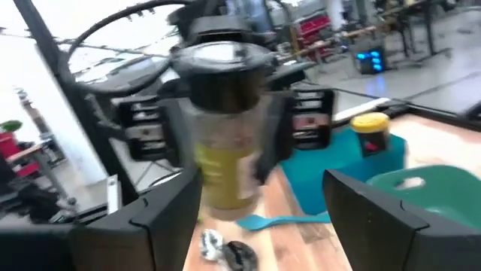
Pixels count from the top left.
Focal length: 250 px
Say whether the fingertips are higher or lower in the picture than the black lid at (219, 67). lower
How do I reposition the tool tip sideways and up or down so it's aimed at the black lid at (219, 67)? left 0.019 meters; up 0.047 meters
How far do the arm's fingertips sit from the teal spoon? 0.321 meters
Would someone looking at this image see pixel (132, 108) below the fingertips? no
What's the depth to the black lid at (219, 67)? 0.104 meters
